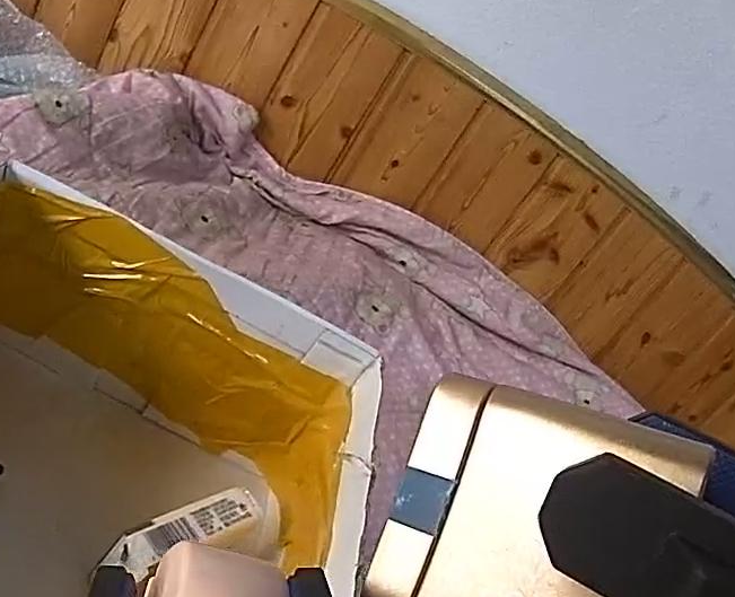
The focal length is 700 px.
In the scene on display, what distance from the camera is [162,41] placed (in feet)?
2.176

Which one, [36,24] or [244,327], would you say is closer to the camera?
[244,327]

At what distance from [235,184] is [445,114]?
22.1 centimetres

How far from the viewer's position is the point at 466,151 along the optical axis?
27.39 inches

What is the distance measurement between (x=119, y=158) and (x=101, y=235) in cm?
27.1

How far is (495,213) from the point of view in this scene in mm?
723

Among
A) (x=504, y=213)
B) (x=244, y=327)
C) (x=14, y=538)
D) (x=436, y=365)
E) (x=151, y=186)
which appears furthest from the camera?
(x=504, y=213)

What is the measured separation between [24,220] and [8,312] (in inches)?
2.57

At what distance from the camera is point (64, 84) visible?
1.914ft

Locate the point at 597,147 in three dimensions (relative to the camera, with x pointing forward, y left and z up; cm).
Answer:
(68.3, -24.2, 15.9)

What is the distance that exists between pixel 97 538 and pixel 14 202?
0.182 metres

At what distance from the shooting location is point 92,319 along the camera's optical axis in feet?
1.192

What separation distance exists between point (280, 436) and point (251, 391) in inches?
1.39

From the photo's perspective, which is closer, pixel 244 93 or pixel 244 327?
pixel 244 327

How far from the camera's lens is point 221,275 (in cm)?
34.7

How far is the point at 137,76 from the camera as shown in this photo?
0.625m

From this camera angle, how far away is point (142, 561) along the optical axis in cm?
26.9

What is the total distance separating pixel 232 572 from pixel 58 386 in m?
0.311

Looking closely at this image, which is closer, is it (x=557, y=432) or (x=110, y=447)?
(x=557, y=432)

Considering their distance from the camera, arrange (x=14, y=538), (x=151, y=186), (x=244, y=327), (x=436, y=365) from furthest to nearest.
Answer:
(x=436, y=365) > (x=151, y=186) > (x=244, y=327) > (x=14, y=538)

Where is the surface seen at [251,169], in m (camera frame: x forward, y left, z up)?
(0.693, 0.114, 0.132)

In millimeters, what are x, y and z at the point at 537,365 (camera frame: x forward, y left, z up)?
(739, -187, -67)

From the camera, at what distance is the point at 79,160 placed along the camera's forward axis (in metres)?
0.536
